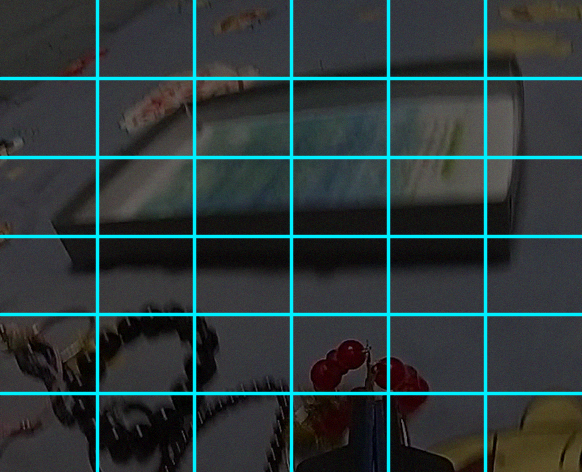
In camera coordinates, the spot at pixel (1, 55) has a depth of 0.874m.
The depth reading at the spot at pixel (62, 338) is 0.286m.
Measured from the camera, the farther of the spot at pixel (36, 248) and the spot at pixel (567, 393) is the spot at pixel (36, 248).
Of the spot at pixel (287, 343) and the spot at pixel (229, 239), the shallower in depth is the spot at pixel (287, 343).
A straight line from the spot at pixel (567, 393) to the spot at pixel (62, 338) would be 0.269m long.
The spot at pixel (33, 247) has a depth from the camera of 0.396m.
